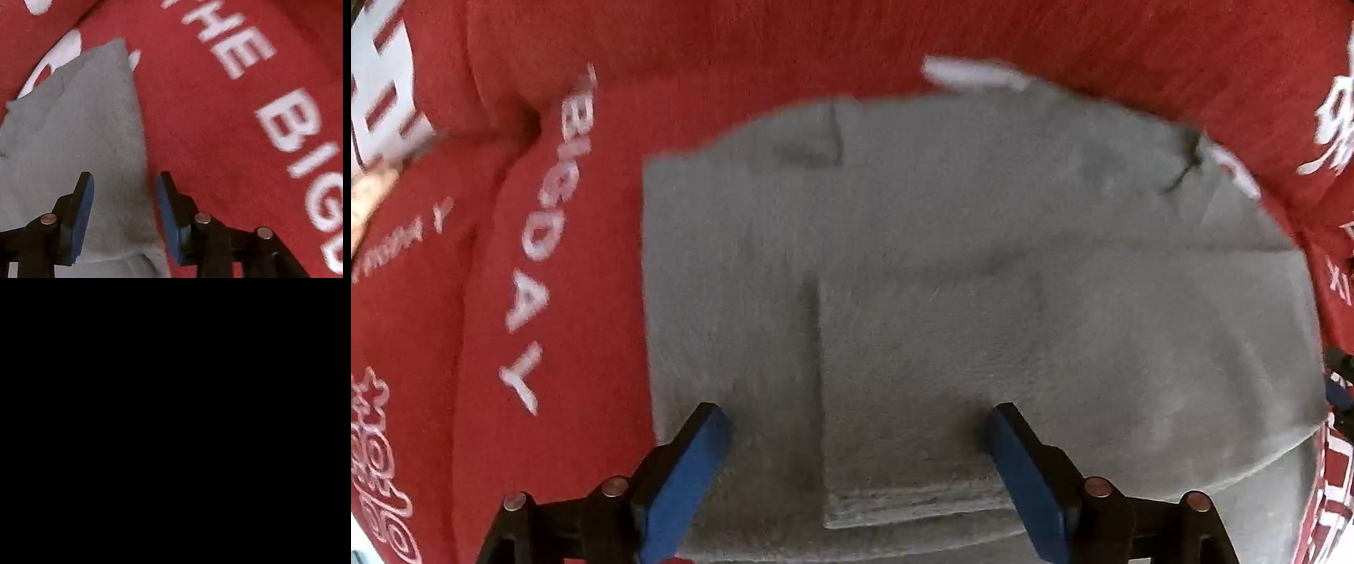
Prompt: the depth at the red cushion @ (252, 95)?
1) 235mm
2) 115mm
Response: 2

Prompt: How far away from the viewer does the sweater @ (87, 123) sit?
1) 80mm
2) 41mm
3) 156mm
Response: 3

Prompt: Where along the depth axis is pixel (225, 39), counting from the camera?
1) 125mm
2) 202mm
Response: 1

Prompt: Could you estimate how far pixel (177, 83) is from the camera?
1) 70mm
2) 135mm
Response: 2

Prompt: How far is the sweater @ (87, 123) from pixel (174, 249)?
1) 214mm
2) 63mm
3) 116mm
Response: 3

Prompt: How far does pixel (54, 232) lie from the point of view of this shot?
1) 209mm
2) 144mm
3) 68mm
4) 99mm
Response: 3

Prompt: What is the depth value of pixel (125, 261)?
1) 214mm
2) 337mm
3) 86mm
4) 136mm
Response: 4

